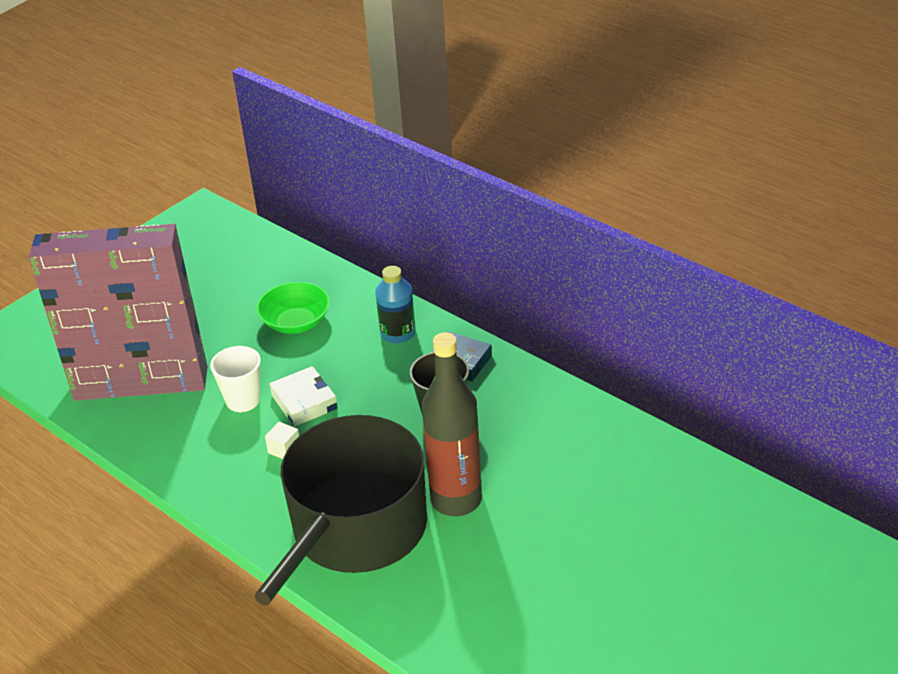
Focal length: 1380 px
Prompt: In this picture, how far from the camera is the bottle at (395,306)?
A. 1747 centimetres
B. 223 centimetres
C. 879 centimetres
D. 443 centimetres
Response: B. 223 centimetres

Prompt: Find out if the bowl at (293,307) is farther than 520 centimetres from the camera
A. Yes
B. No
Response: B. No

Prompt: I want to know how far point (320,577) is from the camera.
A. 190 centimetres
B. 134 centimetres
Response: A. 190 centimetres

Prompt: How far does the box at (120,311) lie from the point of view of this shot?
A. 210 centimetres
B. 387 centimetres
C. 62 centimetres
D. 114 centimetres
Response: A. 210 centimetres

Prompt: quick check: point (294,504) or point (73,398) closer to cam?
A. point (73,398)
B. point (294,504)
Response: B. point (294,504)

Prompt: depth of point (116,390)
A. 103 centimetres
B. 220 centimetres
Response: B. 220 centimetres

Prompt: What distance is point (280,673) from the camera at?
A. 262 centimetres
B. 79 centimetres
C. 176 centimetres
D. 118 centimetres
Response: A. 262 centimetres

